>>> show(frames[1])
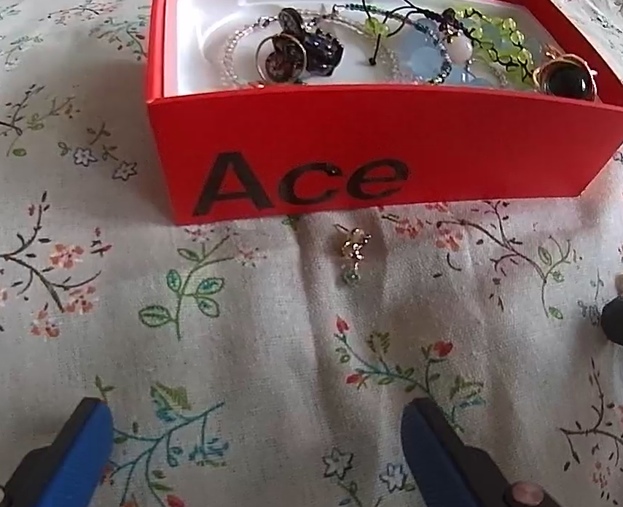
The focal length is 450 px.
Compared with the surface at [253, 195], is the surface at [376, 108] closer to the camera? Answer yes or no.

Yes

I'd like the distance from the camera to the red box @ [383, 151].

~13.5 centimeters

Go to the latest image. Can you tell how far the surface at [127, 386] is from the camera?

~11.6 centimeters

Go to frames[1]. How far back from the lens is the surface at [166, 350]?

~12.4 centimeters

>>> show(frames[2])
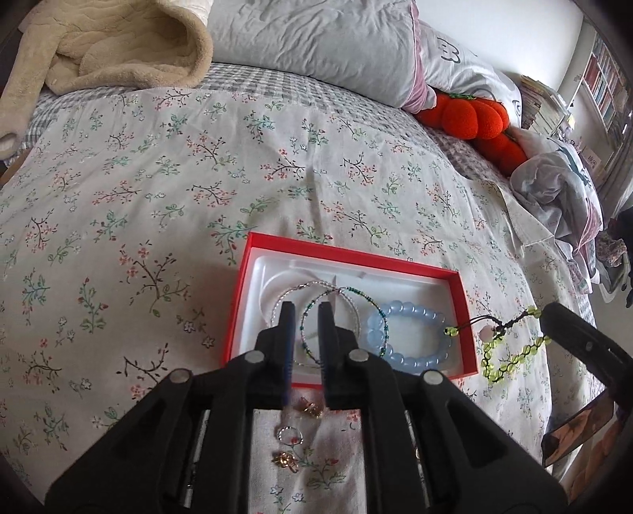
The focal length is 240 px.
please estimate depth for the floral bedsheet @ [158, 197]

~21.9 centimeters

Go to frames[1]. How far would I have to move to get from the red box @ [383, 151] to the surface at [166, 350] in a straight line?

~8.9 centimeters

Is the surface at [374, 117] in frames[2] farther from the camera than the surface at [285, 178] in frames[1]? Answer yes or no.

Yes

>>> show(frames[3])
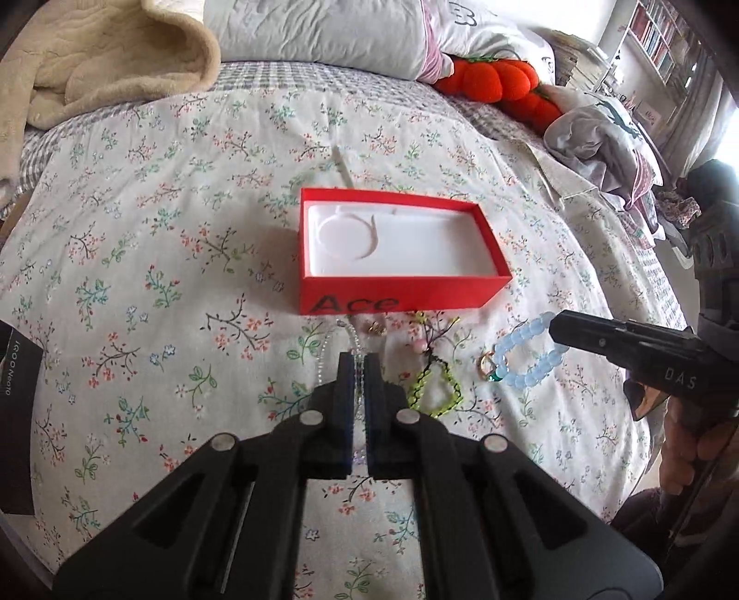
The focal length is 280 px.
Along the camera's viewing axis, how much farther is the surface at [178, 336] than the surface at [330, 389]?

~8.8 centimeters

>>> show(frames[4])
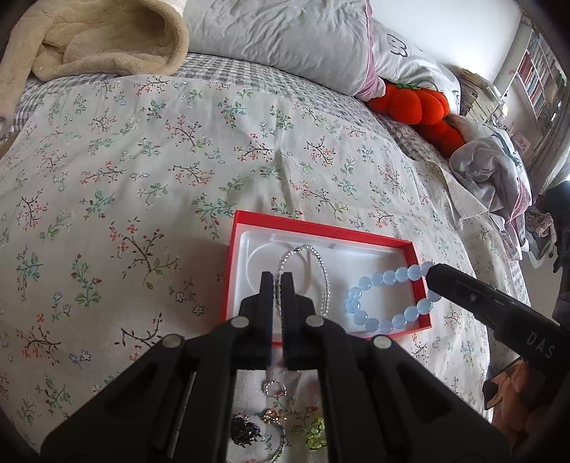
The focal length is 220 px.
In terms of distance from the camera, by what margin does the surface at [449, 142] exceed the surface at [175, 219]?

~38.3 centimeters

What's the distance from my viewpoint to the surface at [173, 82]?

~27.4 centimeters

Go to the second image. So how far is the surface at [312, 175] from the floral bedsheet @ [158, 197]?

~19.3 centimeters

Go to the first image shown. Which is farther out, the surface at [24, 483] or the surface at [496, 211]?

The surface at [496, 211]

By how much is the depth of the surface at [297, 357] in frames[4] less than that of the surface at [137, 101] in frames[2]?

19.7 centimeters

